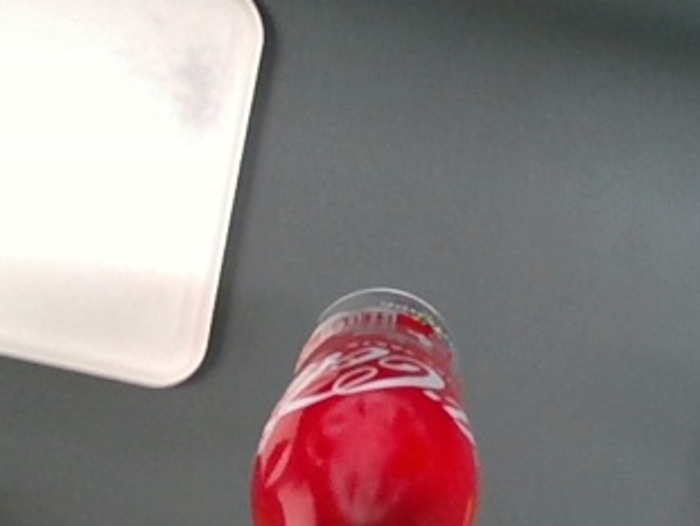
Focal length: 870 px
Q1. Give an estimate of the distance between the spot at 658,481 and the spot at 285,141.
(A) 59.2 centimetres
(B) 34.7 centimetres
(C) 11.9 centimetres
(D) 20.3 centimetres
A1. B

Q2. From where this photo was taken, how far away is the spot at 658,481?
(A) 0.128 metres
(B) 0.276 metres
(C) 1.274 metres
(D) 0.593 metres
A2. D

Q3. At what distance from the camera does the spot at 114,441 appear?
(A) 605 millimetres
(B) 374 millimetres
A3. A

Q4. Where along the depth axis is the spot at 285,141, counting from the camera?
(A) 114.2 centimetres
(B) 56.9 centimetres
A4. B

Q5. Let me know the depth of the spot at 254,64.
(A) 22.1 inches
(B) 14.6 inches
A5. A

